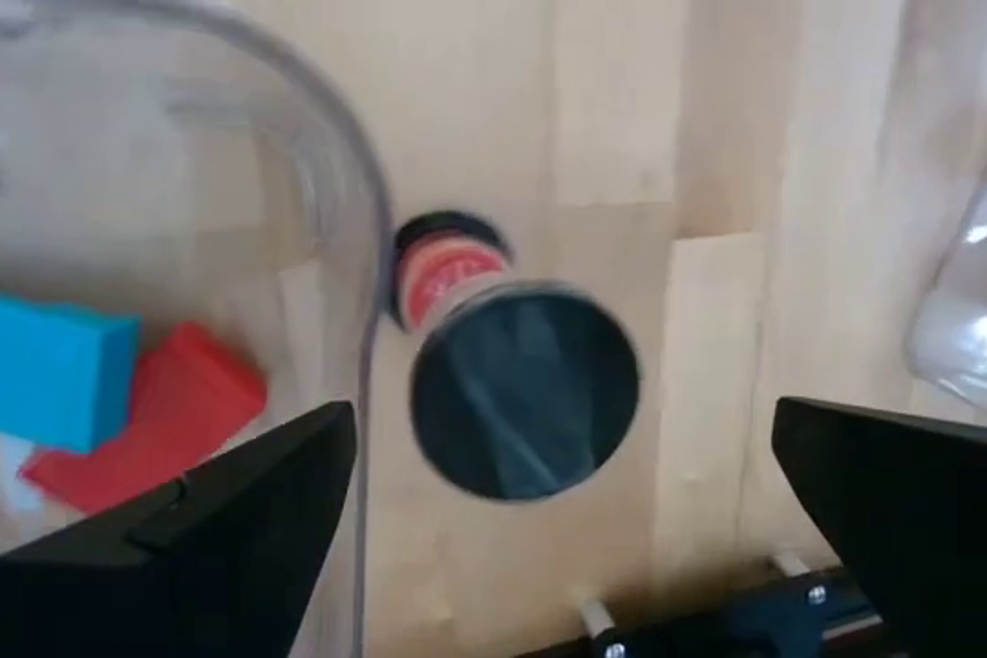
Q1. sideways offset the teal block located at (26, 373) vs gripper
I need it in centimeters. No need to be exact. Just the number. Positive means right.
A1. -14

Q2. Report the distance the red block located at (150, 424) lies ahead of the fingertips along the gripper's heading. I need it in centimeters. No need to be exact. Just the number.
A2. 6

Q3. Sideways adjustment for the red block located at (150, 424) (centimeters)? No need to be exact. Just the number. Use signs: + is right.
A3. -12

Q4. How much more must the gripper move forward for its fingers to be level with the teal block located at (26, 373) (centimeters)? No need to be exact. Just the number.
A4. 4

